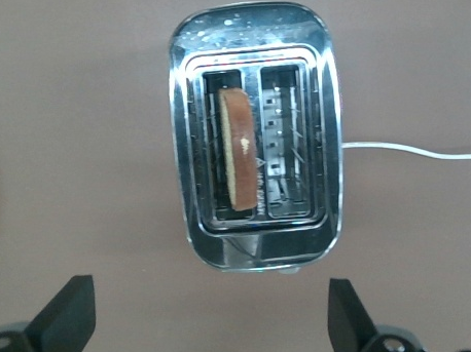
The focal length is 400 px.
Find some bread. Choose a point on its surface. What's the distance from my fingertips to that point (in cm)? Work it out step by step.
Where the fingertips would meet: pixel (216, 287), depth ≈ 16.4 cm
Bread: pixel (238, 135), depth ≈ 31.2 cm
Ahead = object depth - fingertip depth = 31.2 - 16.4 = 14.8 cm
Right of the fingertips ≈ 0.8 cm
Down from the fingertips ≈ -6.5 cm
Straight-line distance = sqrt(ahead^2 + right^2 + down^2) = sqrt(14.8^2 + 0.8^2 + (-6.5)^2) = 16.2 cm
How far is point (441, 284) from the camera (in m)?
0.57
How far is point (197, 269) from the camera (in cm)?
57.3
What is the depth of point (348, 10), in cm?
52.4
